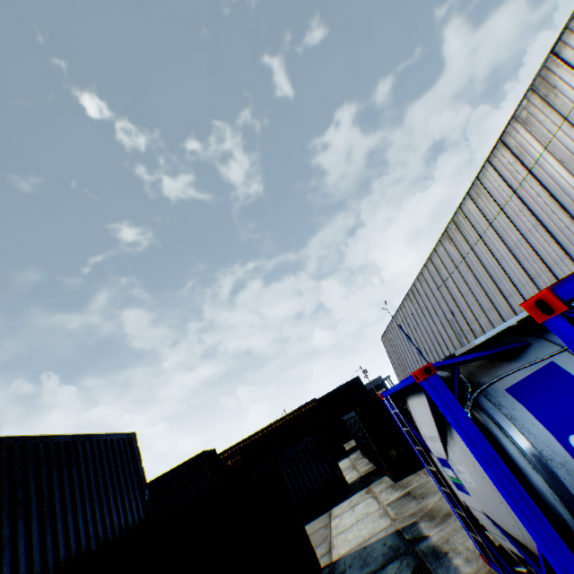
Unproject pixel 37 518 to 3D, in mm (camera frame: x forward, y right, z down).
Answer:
(6000, -5222, 4847)

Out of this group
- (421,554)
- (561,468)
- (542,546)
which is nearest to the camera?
(542,546)

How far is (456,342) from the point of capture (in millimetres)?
27734

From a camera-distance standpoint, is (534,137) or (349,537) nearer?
(349,537)

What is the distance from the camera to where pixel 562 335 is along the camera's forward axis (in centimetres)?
150

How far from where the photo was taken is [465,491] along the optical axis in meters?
4.07

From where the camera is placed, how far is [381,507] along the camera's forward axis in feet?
32.4

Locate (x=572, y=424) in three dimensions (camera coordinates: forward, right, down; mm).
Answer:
(3176, 3161, 1523)

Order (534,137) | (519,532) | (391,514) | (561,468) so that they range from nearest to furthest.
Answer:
(561,468) < (519,532) < (391,514) < (534,137)

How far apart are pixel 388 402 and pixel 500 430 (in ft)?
8.96

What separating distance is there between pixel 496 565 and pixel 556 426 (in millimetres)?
3123

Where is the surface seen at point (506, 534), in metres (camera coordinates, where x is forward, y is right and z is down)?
(3.54, 2.70, 3.04)

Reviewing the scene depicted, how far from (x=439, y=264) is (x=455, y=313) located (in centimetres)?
478

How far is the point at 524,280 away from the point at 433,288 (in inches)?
451

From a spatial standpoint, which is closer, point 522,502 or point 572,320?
point 572,320

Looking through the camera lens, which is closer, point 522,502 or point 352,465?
point 522,502

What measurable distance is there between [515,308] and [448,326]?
9537 mm

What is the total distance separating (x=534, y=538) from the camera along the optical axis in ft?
9.39

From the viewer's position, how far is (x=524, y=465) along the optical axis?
3.07 meters

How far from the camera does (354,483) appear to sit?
1517 cm

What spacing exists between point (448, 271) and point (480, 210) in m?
7.14

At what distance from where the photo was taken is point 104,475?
819 cm

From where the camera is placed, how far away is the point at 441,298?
28.2m
